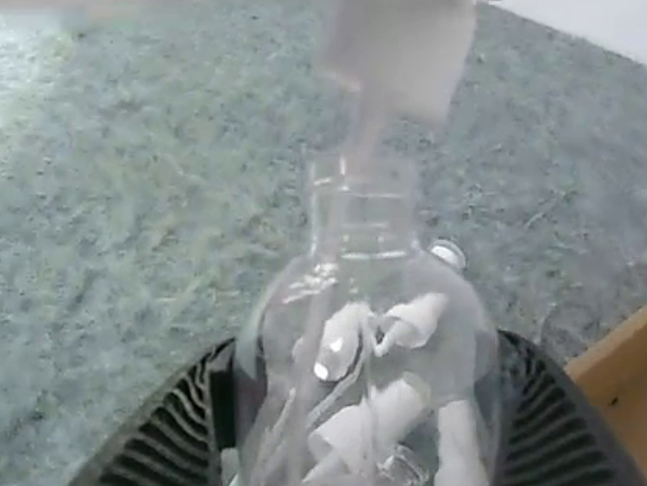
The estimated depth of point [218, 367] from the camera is 4 in.
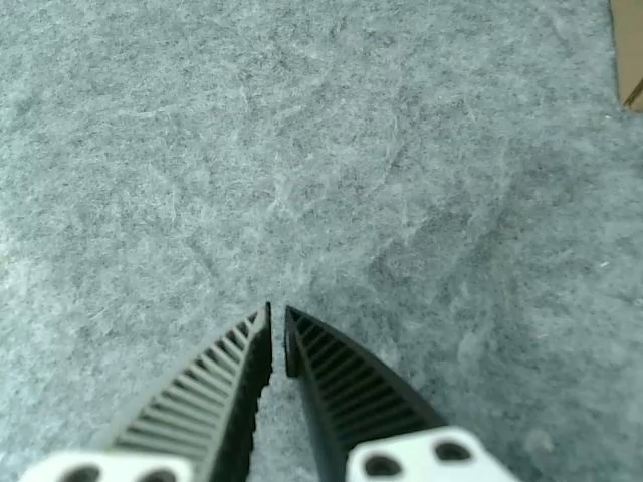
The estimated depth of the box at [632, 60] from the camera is 7 in.
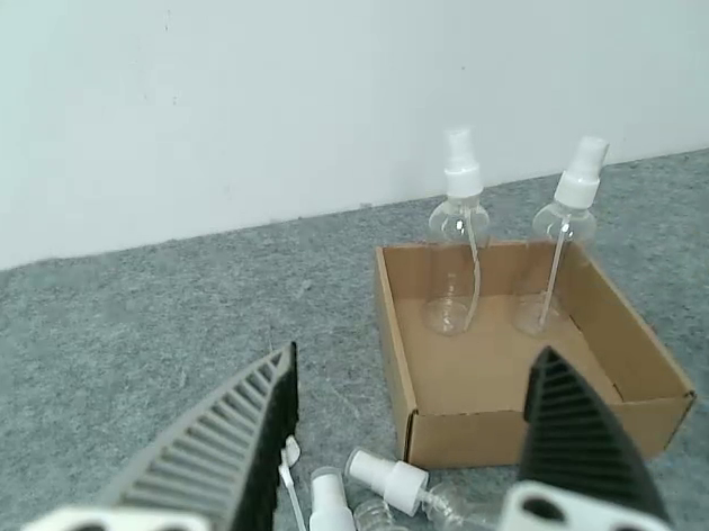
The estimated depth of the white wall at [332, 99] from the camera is 18 in.
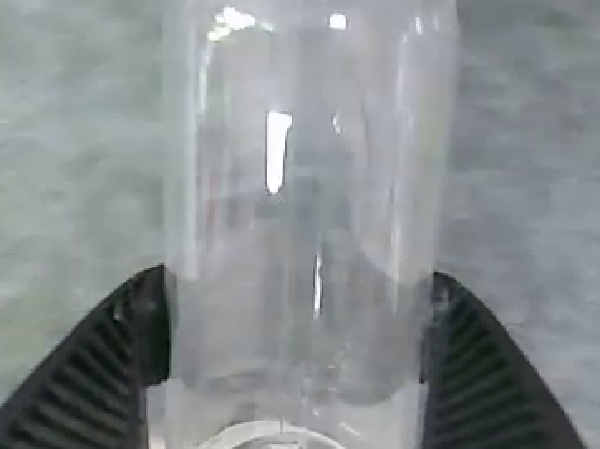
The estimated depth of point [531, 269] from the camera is 9 in.
